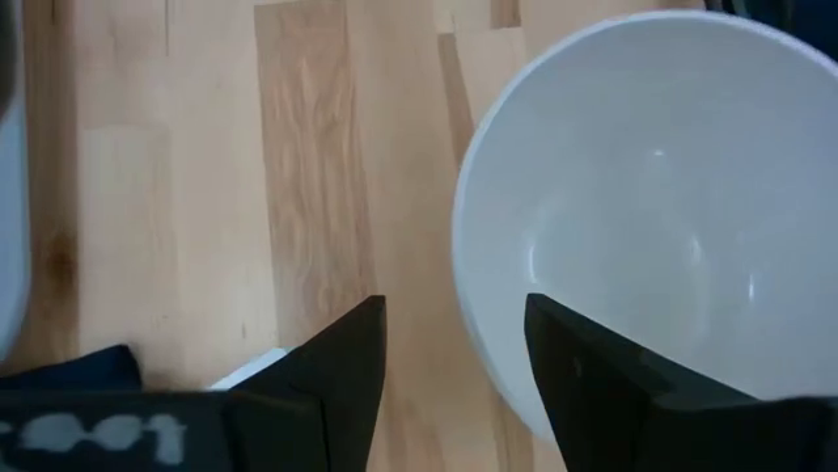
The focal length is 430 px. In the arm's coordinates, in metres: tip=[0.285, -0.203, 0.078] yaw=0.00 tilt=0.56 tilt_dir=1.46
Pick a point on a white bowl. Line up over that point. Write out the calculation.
White bowl: at (647, 203)
Where the gripper would land: (432, 321)
Error right in the image: about 0.101 m
Error up in the image: about 0.055 m
Image right, in the arm's axes = (cos(yaw), sin(yaw)) = (cos(0.00), sin(0.00)) = (1.000, 0.000)
Image up, in the arm's axes = (-sin(yaw), cos(yaw)) = (0.000, 1.000)
Move = error right * image right + error up * image up = 0.101 * (1.000, 0.000) + 0.055 * (0.000, 1.000) = (0.101, 0.055) m
New position = tip + move = (0.285, -0.203) + (0.101, 0.055) = (0.386, -0.148) m
Length of the move = sqrt(0.101^2 + 0.055^2) = 0.115 m
Lined up before the move (within 0.02 m)? 0.115 >= 0.02, so no
